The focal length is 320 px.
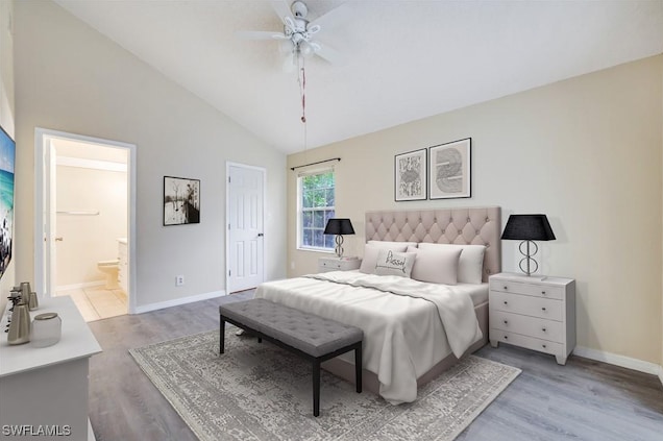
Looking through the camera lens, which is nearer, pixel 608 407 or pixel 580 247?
pixel 608 407

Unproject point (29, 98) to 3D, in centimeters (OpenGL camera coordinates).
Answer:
(-307, 124, -325)

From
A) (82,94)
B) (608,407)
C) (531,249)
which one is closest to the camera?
(608,407)

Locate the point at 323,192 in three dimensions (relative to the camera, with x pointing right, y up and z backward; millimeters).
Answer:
(-131, 475, -5357)

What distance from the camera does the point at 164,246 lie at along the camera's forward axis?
4.28 metres

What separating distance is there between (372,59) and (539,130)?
174cm

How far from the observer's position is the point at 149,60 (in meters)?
4.05

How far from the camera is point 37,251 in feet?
10.7

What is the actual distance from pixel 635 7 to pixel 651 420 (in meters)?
2.65

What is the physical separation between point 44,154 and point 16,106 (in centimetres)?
49

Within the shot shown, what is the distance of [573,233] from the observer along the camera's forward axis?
9.22 feet

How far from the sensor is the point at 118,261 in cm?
544

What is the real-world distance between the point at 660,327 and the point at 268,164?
5.13 metres

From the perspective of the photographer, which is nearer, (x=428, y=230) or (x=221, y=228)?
(x=428, y=230)

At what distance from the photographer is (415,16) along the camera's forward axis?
2.61m

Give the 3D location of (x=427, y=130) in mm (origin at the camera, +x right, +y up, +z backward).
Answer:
(1181, 1097, -3888)

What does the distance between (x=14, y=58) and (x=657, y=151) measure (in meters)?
5.72

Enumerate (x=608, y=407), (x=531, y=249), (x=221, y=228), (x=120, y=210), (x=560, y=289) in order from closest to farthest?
(x=608, y=407)
(x=560, y=289)
(x=531, y=249)
(x=221, y=228)
(x=120, y=210)

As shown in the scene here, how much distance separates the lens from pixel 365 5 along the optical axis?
8.61 ft

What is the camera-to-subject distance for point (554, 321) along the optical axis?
8.42ft

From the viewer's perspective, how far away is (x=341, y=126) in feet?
15.0

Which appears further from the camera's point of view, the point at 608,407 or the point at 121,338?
the point at 121,338

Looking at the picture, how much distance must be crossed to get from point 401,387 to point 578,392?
1.27 meters
